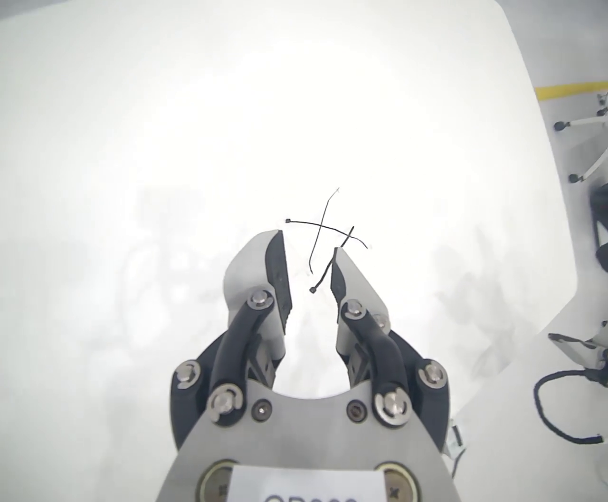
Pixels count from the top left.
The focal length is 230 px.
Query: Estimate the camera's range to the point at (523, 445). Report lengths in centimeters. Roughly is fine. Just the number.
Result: 130
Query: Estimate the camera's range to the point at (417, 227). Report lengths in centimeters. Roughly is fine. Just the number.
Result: 28
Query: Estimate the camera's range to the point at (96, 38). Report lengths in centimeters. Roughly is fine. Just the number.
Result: 18
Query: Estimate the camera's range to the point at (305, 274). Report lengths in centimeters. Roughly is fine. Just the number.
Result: 24
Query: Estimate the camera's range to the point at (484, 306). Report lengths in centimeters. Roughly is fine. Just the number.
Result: 32
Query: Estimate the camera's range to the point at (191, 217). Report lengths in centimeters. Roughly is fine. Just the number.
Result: 21
